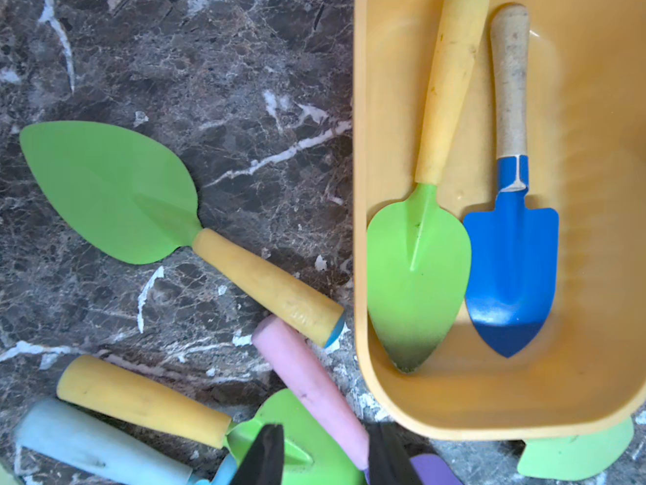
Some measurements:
How far back from the lens is the blue shovel located at [510, 267]? I need it in inches. approx. 8.6 inches
how far in front of the tool tip is the green shovel located at [418, 267], along the approach
I need it in inches. approx. 5.0 inches
In gripper coordinates, how is the leaf-bladed shovel located at [111, 192] offset from the fingertips? I need it in inches. 5.2 inches to the left / 1.2 inches up / 5.3 inches forward
Which direction, left or right, aligns the end effector with the green shovel located at [418, 267]? right
The blue shovel located at [510, 267]: left or right of the hand? right
